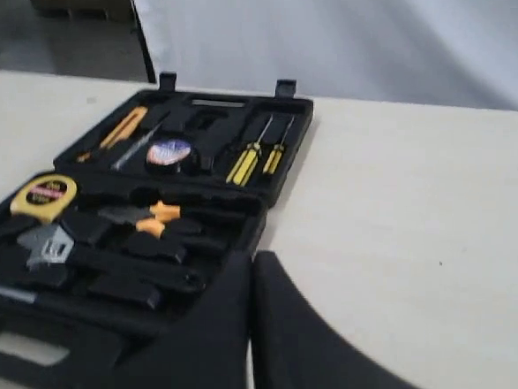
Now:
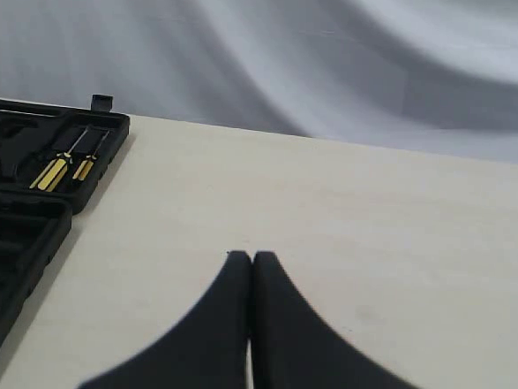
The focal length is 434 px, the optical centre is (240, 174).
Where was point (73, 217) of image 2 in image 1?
[267, 214]
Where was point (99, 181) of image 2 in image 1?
[288, 173]
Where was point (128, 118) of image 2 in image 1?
[312, 102]
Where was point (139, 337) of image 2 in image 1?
hidden
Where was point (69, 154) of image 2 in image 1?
[258, 144]
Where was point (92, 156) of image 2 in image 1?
[279, 146]
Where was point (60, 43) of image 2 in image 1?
[239, 26]
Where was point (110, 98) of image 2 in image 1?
[294, 82]
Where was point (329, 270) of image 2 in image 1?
out of view
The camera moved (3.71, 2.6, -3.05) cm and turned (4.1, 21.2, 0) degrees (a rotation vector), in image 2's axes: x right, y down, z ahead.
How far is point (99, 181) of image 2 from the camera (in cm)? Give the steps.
Match in image 1: (288, 173)
Lens distortion: small
Corrected for the turn = (288, 173) rotated by (-4.1, -21.2, 0) degrees = (124, 205)
Shift in x = 124 - 99 = 25 px
Pixels from centre = 124 - 240 = -116 px
Depth = (focal length · move right - pixels from centre · move ahead) / shift = (434 · 3.71 - (-116) · (-3.05)) / 25 = (1610.14 - 353.8) / 25 = 1256.34 / 25 = 50.3 cm
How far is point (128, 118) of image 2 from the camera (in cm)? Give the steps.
Match in image 1: (312, 102)
Lens distortion: small
Corrected for the turn = (312, 102) rotated by (-4.1, -21.2, 0) degrees = (150, 134)
Shift in x = 150 - 128 = 22 px
Pixels from centre = 150 - 240 = -90 px
Depth = (focal length · move right - pixels from centre · move ahead) / shift = (434 · 3.71 - (-90) · (-3.05)) / 22 = (1610.14 - 274.5) / 22 = 1335.64 / 22 = 60.7 cm
